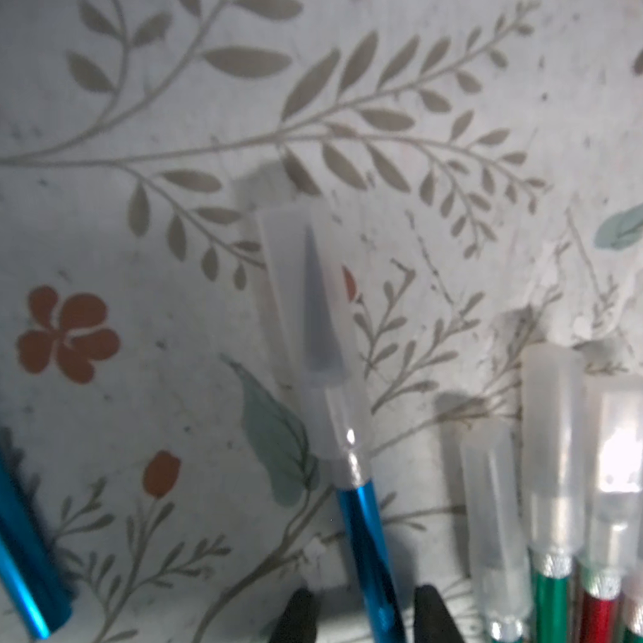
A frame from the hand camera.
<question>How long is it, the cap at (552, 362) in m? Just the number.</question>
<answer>0.047</answer>
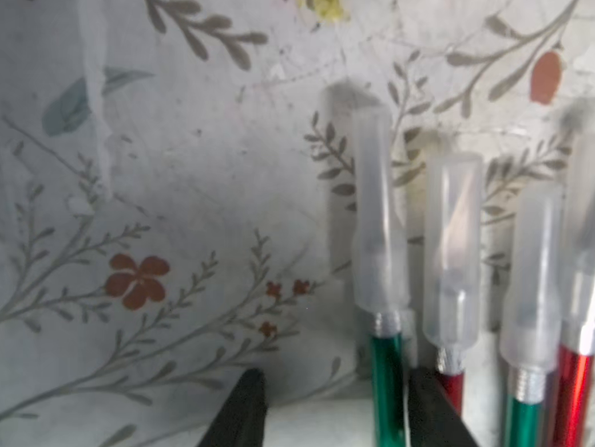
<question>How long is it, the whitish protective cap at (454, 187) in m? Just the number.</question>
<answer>0.044</answer>
